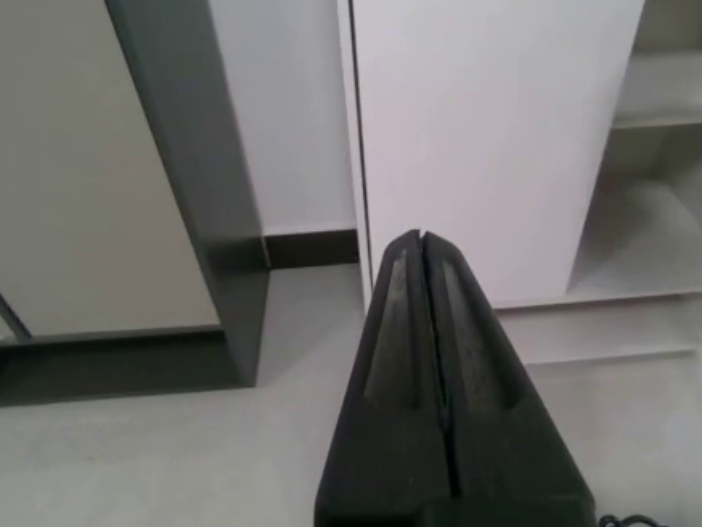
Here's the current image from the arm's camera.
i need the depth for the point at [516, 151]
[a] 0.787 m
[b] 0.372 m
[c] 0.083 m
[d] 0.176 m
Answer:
[b]
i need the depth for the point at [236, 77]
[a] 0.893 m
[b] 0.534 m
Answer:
[b]
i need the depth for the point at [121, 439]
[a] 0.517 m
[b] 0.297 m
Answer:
[a]
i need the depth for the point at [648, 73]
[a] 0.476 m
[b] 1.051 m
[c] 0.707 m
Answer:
[a]
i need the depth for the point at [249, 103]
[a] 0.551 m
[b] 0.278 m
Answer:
[a]
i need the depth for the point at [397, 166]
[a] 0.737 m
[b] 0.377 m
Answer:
[b]
